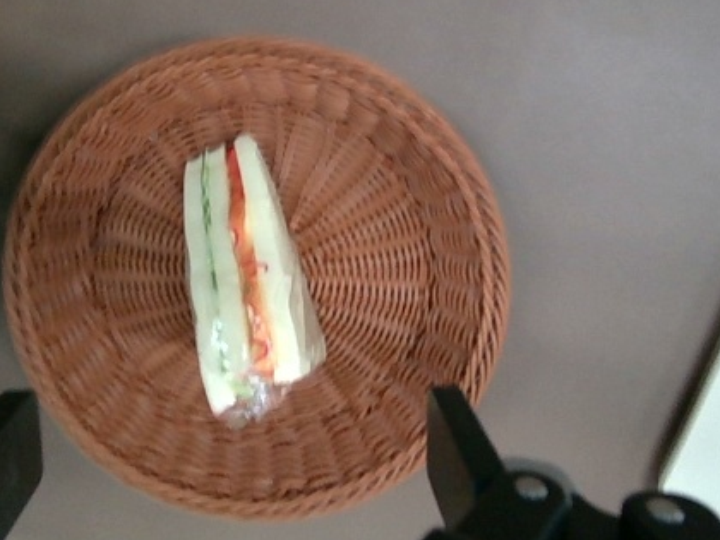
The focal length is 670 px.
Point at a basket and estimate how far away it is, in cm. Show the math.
Location: (402, 191)
Opposite edges: (4, 279), (510, 279)
Size in the image = 510 − 4 = 506 px
Physical size ≈ 29.2 cm
Depth = focal length × physical size / size in the image = 670 × 29.2 / 506 = 38.7 cm
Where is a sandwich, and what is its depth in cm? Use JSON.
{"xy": [247, 283], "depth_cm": 34.2}
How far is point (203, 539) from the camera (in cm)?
47.6
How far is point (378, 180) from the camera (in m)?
0.414
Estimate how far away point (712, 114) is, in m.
0.420
